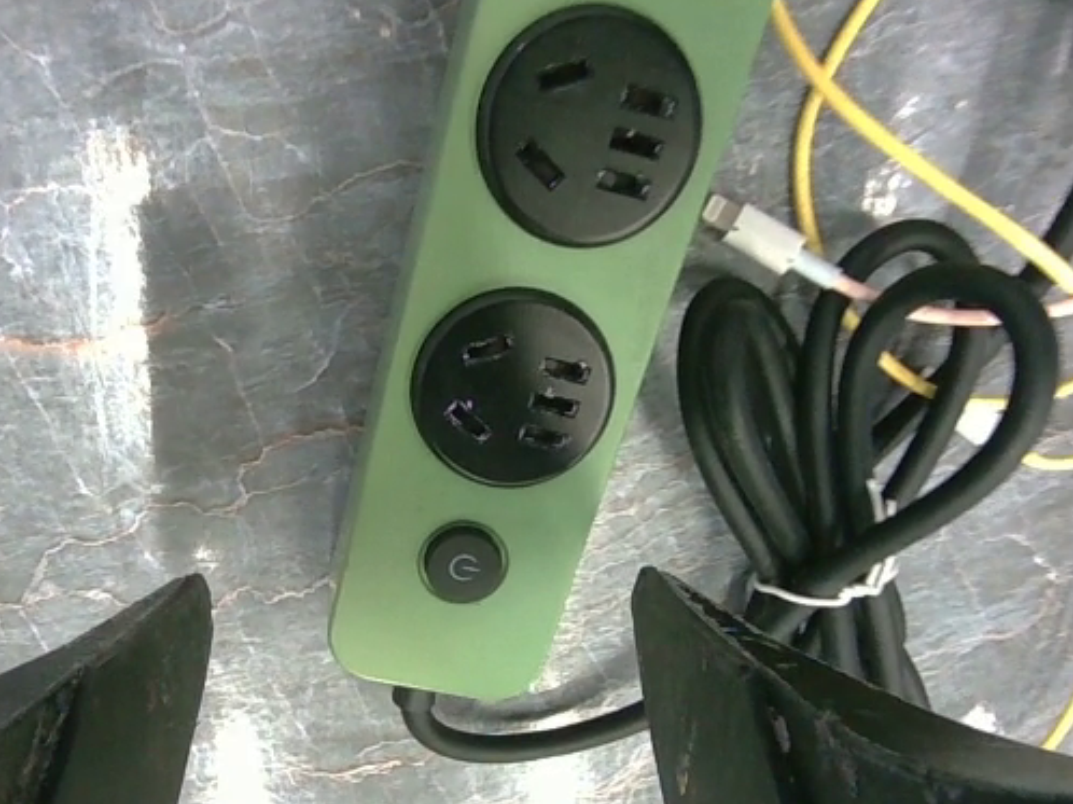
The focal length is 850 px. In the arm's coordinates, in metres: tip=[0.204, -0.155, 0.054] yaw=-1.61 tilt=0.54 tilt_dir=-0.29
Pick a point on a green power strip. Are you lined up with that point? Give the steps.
Green power strip: at (531, 264)
Where the gripper would land: (409, 560)
Gap right in the image ≈ 0.021 m
Gap up in the image ≈ 0.055 m
Image right, in the arm's axes = (cos(yaw), sin(yaw)) = (cos(-1.61), sin(-1.61)) = (-0.039, -0.999)
Image up, in the arm's axes = (-sin(yaw), cos(yaw)) = (0.999, -0.039)
Move = gap right × image right + gap up × image up = 0.021 × (-0.039, -0.999) + 0.055 × (0.999, -0.039) = (0.054, -0.023) m
Goal = tip + move = (0.204, -0.155) + (0.054, -0.023) = (0.258, -0.178) m
Distance to move = √(0.054² + (-0.023)²) = 0.059 m
Lined up (within 0.02 m)? 0.059 ≥ 0.02, so no
